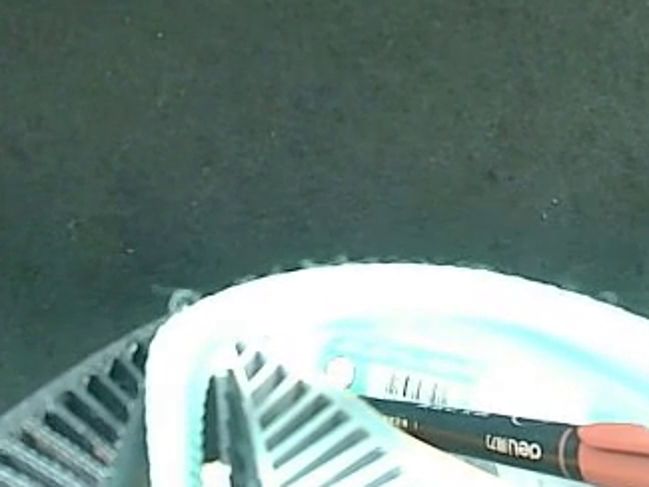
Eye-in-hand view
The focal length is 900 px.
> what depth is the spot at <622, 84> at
approximately 9.7 inches
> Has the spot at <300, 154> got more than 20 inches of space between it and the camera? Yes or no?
no
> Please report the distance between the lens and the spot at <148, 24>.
approximately 9.5 inches
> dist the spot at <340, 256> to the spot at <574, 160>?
approximately 2.7 inches
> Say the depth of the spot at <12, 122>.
approximately 9.5 inches
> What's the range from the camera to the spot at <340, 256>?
approximately 9.6 inches
